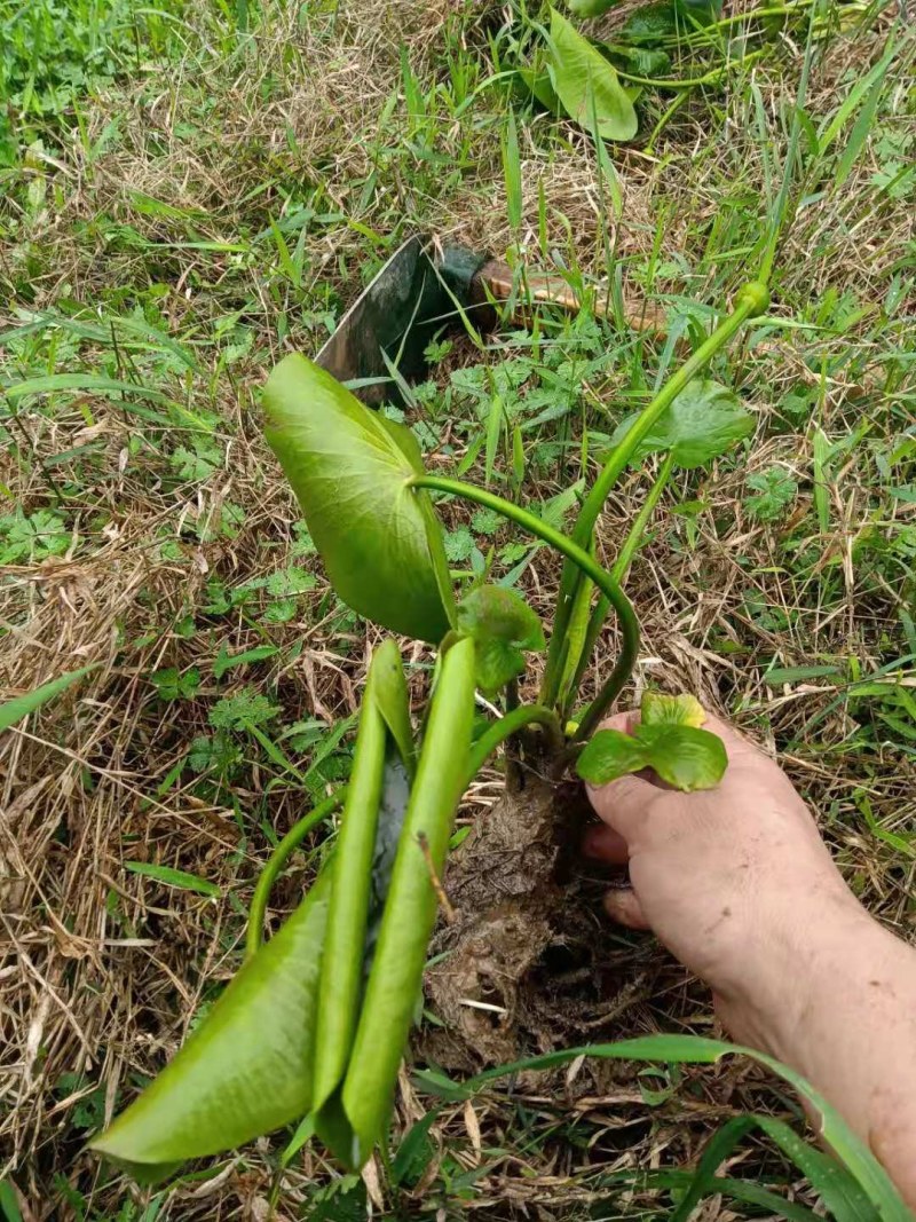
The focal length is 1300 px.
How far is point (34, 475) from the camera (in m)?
0.911
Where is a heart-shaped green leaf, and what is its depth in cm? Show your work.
Pixel: (235, 1059)
Edges: (142, 1180), (328, 874)
Size in pixels = √((328 − 142)² + (1180 − 874)²) = 358 px
Real size ≈ 13.1 cm
Distance = focal length × real size / size in pixels = 1300 × 13.1 / 358 = 47.6 cm
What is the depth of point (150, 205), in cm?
110.3
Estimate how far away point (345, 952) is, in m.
0.475
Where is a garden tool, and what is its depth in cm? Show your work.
Pixel: (434, 310)
Edges: (318, 352), (654, 313)
Size in pixels = √((654 − 318)² + (352 − 313)²) = 338 px
Real size ≈ 27.4 cm
Distance = focal length × real size / size in pixels = 1300 × 27.4 / 338 = 105.4 cm
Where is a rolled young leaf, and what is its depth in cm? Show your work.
Pixel: (408, 907)
Edges: (353, 1164), (467, 639)
Size in pixels = √((467 − 353)² + (1164 − 639)²) = 537 px
Real size ≈ 19.4 cm
Distance = focal length × real size / size in pixels = 1300 × 19.4 / 537 = 47.0 cm
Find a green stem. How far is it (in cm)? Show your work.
Pixel: (621, 460)
Edges: (541, 699), (752, 281)
Size in pixels = √((752 − 541)² + (699 − 281)²) = 468 px
Real size ≈ 22.7 cm
Distance = focal length × real size / size in pixels = 1300 × 22.7 / 468 = 63.1 cm
